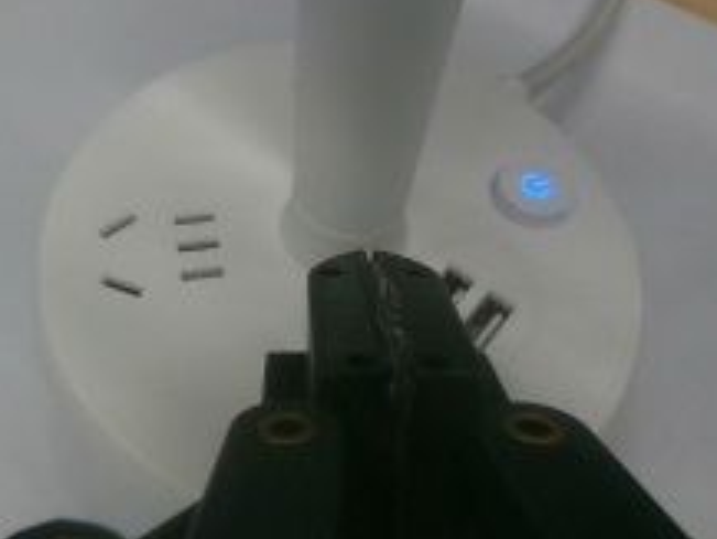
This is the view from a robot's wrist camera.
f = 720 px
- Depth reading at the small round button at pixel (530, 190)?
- 15 centimetres
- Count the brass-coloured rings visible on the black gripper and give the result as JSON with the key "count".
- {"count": 2}
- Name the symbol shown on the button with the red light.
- The light is blue, not red.
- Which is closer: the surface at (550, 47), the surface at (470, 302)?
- the surface at (470, 302)
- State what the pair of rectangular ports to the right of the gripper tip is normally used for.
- Charging USB devices
